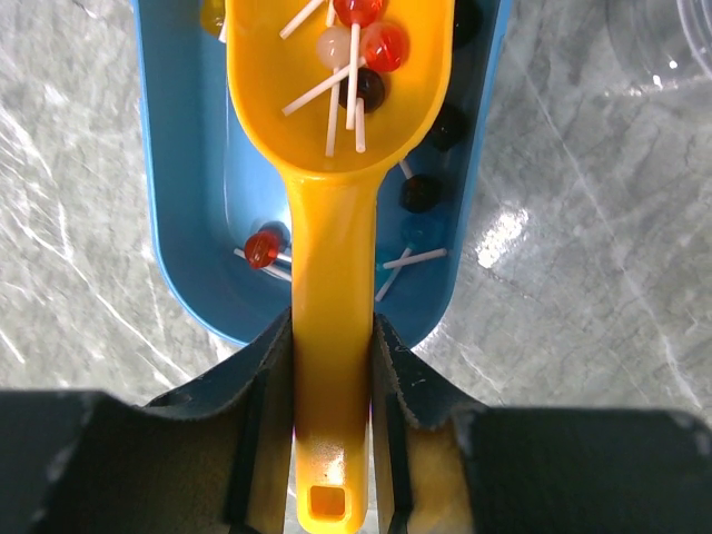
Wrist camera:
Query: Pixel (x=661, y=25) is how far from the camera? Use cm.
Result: Roughly 13.5 centimetres.
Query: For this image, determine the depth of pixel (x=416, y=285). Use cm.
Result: 16.6 centimetres.
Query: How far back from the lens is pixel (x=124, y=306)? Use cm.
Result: 21.8 centimetres or so.
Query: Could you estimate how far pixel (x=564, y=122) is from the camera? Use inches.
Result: Close to 5.9 inches.
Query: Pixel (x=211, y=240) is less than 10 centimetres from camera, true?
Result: No
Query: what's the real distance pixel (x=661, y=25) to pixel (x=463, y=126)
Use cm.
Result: roughly 6.6 centimetres
